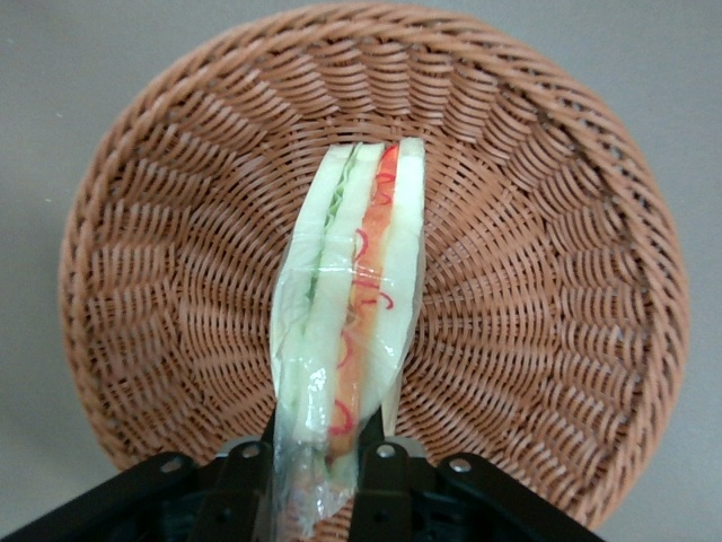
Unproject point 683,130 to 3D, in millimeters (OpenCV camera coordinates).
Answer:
(164, -75, 223)

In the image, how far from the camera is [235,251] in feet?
0.803

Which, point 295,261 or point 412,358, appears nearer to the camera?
point 295,261

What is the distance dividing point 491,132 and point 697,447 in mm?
221

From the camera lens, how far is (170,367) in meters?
0.256

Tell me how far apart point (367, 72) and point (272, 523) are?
18.0 cm

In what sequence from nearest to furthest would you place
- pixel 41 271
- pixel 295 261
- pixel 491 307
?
pixel 295 261 < pixel 491 307 < pixel 41 271

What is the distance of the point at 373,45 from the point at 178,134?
9.9cm

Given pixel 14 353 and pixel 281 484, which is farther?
pixel 14 353

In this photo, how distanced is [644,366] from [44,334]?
1.124ft

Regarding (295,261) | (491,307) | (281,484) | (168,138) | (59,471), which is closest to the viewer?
(281,484)

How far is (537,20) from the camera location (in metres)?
0.220

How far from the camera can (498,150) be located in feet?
0.698

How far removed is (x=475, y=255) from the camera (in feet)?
0.748

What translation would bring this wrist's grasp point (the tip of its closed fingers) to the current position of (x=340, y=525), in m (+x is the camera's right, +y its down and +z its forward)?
(-0.002, 0.092, 0.089)

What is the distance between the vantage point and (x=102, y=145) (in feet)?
0.645

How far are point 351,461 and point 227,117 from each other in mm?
164

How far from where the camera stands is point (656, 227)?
7.00 inches

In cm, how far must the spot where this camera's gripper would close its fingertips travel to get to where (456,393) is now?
10.6

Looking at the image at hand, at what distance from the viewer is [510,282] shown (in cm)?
22.9

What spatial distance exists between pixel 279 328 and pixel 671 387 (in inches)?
6.71

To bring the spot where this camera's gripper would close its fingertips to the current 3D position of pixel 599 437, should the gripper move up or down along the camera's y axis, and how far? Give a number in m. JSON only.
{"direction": "down", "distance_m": 0.025}

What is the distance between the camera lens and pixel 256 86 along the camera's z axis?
0.652 feet

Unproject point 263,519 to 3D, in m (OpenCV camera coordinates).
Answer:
(-0.023, 0.055, 0.099)

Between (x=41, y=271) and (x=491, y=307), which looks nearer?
(x=491, y=307)

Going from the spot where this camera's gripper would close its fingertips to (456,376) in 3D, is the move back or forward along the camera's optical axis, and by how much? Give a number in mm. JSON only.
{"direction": "forward", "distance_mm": 81}

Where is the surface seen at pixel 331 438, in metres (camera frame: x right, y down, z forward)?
(-0.010, 0.050, 0.134)
